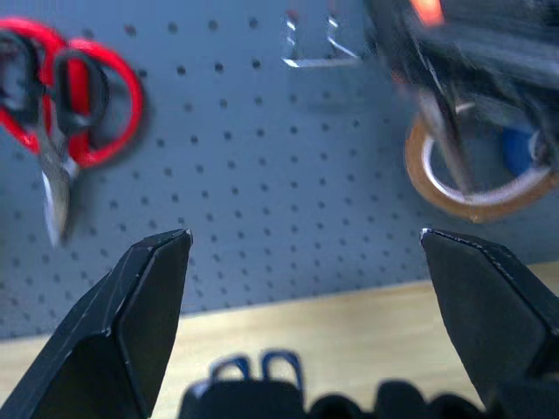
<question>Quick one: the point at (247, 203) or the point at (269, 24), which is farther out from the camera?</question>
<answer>point at (247, 203)</answer>
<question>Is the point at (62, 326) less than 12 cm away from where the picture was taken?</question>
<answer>yes</answer>
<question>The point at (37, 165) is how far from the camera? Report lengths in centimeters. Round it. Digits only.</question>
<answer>24</answer>
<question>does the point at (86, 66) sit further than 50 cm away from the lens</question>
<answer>no</answer>
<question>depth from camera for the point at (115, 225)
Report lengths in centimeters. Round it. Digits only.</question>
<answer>29</answer>
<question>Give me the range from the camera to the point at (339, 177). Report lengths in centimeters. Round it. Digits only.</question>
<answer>29</answer>
